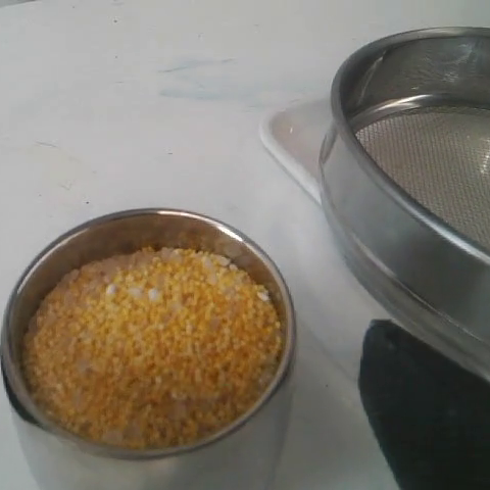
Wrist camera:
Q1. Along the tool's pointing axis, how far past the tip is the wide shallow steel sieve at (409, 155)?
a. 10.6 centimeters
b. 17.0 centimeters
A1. b

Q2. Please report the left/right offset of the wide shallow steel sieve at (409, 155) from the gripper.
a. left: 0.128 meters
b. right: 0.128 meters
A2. b

